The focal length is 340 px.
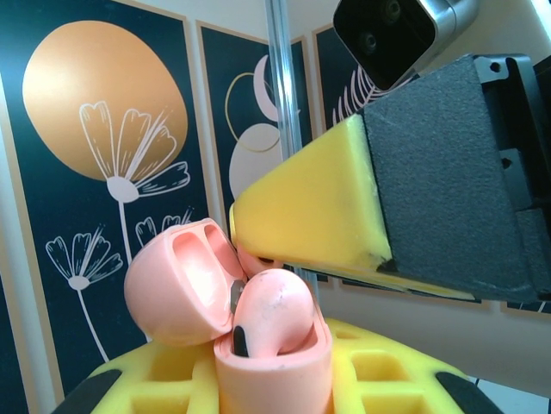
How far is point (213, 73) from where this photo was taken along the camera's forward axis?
716 mm

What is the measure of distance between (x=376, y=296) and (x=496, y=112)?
77.0 cm

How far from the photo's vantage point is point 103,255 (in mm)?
545

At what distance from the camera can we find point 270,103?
849 mm

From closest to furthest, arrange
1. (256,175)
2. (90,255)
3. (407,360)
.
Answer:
(407,360) < (90,255) < (256,175)

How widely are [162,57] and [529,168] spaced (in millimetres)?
666

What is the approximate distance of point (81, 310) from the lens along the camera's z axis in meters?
0.52

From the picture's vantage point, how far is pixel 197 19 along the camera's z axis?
0.69 m

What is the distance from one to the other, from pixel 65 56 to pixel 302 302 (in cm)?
60.4

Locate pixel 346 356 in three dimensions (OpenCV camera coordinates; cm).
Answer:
(1.4, 2.9, 6.7)

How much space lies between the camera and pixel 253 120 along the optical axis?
80.4 cm

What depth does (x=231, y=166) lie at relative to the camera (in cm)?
75.0

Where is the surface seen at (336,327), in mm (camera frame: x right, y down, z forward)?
(15, 28, 80)

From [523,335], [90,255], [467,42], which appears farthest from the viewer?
[523,335]

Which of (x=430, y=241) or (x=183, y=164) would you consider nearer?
(x=430, y=241)

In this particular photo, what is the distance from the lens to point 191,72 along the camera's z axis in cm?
67.8

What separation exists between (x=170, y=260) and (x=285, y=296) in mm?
22

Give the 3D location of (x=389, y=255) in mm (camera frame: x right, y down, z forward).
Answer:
(24, 10, 70)

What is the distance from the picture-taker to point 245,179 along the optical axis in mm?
784

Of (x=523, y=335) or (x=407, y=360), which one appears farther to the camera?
(x=523, y=335)

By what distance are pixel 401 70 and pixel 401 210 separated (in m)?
0.09

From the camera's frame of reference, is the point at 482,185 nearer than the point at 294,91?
Yes

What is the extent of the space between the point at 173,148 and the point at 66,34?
0.24 metres
